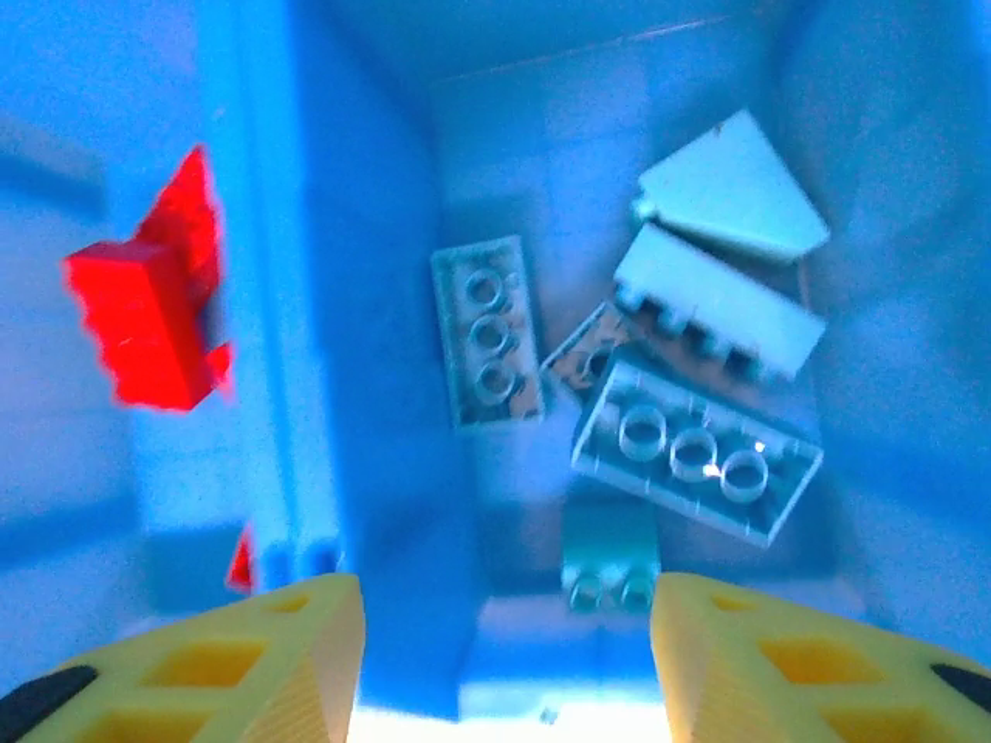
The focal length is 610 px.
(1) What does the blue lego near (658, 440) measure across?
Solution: 3.5cm
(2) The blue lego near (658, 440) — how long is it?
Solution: 6.5cm
